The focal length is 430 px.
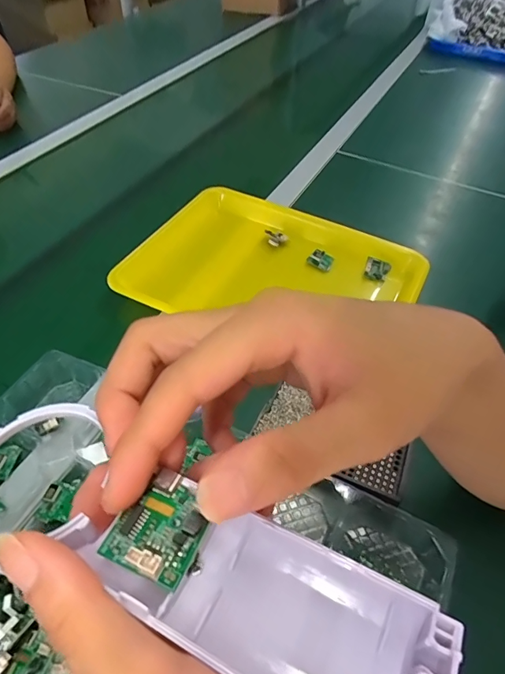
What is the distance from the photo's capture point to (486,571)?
36.0 cm

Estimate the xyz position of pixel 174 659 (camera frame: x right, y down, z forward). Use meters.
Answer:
(-0.021, 0.087, 0.115)

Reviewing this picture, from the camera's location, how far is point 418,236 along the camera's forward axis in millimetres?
623

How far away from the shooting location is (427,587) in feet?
1.085

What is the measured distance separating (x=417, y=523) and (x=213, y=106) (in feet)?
4.238

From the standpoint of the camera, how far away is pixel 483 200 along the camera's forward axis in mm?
687

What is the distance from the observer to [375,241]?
0.568 metres

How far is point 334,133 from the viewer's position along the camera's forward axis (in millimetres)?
1518

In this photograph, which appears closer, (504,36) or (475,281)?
(475,281)

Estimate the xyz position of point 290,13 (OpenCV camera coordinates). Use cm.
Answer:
(11.1, -93.8, 123.9)

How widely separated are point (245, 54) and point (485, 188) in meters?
0.899

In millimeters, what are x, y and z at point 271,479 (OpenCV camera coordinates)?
(6, 44, 132)

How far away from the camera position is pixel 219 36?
128.7 cm

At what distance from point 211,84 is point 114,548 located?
1.384 meters

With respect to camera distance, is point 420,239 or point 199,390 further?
point 420,239

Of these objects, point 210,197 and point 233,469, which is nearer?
point 233,469

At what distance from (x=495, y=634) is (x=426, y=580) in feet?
0.267

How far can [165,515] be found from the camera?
14.5cm

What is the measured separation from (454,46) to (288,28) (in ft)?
1.723

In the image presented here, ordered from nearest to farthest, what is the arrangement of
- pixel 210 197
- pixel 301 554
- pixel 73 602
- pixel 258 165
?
1. pixel 73 602
2. pixel 301 554
3. pixel 210 197
4. pixel 258 165

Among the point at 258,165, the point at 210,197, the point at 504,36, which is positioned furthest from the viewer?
the point at 258,165

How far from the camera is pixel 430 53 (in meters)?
1.024
